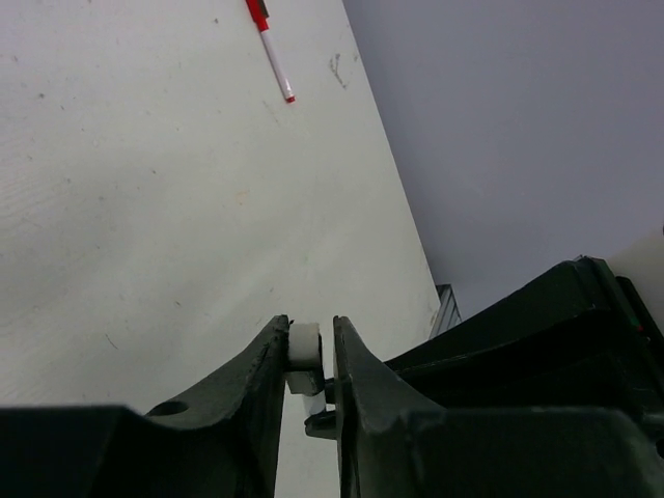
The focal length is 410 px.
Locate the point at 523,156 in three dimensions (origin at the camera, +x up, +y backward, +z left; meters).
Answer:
(0.147, -0.616, -0.284)

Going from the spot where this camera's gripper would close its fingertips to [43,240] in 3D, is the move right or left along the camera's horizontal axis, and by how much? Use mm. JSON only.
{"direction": "left", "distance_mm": 152}

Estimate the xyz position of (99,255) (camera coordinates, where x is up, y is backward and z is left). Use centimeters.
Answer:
(-0.2, -24.1, 14.4)

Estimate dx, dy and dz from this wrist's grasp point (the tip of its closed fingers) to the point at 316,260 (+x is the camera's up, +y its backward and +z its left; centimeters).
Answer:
(1.5, -28.6, 1.5)

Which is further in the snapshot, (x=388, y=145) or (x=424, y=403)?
(x=388, y=145)

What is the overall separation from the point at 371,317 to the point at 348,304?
6.2 cm

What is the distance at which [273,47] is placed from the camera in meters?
0.406

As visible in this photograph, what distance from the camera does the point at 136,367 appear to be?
252 mm

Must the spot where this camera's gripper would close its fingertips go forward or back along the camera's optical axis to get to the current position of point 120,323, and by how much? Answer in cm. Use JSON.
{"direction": "forward", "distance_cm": 9.9}

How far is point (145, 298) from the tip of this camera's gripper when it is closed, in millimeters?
165

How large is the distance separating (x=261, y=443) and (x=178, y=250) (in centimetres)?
23.6

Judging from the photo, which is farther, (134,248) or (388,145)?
(388,145)

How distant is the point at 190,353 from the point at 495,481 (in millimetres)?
288

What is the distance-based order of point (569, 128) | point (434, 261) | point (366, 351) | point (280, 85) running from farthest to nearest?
point (434, 261) > point (569, 128) > point (280, 85) > point (366, 351)

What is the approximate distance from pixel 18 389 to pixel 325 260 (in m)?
0.294

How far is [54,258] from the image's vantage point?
22.0cm

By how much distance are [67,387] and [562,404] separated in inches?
9.40

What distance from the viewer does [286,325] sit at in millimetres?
135

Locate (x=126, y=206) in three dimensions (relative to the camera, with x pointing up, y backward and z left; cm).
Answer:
(2.9, -25.9, 13.7)

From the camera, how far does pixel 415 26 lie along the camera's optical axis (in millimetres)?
582

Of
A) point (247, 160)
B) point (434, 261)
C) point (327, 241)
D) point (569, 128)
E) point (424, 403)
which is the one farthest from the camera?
point (434, 261)

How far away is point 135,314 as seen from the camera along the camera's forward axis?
0.255 metres

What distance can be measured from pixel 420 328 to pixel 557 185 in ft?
1.012

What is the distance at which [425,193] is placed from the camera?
2.327ft

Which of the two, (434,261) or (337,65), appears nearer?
(337,65)

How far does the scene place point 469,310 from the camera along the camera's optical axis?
0.804 metres

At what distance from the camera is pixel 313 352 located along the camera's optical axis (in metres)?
0.125
